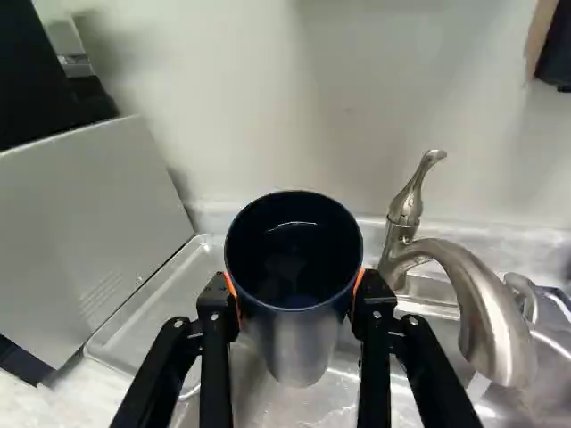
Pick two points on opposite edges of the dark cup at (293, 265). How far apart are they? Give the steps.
True size: about 13.3 cm
Edge pixels: (293, 191), (293, 385)
Apparent size = 385 - 191 = 194 px
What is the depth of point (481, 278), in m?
0.179
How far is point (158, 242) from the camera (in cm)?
46.9
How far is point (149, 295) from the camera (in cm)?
44.9
